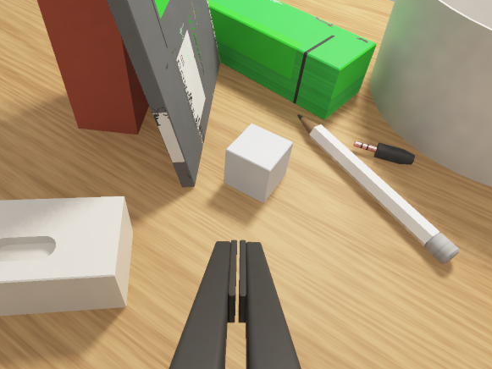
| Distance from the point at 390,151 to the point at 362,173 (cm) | 3.0 centimetres |
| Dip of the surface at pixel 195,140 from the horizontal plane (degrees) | 77 degrees |
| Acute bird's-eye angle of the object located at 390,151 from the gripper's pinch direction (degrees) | 18 degrees |
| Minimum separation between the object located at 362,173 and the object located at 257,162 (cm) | 3.0 centimetres |
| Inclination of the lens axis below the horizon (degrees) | 48 degrees |
